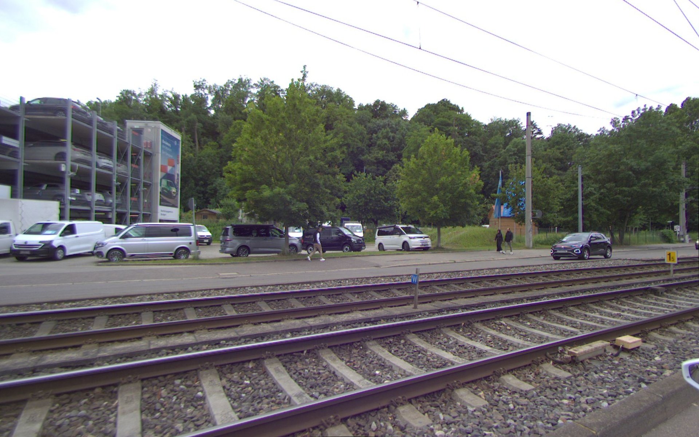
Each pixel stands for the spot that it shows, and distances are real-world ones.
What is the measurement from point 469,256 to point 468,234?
12.7 meters

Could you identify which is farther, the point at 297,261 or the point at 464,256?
the point at 464,256

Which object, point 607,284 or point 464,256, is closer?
point 607,284

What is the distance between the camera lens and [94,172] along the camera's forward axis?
27942 mm

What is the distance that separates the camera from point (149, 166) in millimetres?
34230

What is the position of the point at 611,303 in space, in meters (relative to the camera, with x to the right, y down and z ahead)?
(5.20, 1.59, 7.18)

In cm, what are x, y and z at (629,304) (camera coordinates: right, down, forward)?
(551, 160, 713)

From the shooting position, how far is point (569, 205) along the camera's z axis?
36655mm

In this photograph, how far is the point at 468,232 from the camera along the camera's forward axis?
34.1 m

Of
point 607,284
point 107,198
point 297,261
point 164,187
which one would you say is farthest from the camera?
point 164,187

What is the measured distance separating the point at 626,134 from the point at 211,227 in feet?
155

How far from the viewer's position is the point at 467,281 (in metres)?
10.0

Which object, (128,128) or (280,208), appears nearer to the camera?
(280,208)

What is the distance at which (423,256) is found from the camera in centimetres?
2089

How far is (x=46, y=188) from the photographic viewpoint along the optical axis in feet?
75.6

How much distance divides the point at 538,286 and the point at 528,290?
5.11ft

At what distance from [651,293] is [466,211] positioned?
16716mm

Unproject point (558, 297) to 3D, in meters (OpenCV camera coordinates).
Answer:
(4.03, 1.44, 6.99)

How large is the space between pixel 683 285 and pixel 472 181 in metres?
15.8

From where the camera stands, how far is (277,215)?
18.4 m

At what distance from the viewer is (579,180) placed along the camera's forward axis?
1468 inches

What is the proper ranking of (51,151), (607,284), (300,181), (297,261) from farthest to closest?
1. (51,151)
2. (300,181)
3. (297,261)
4. (607,284)

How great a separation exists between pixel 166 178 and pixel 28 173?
36.4ft
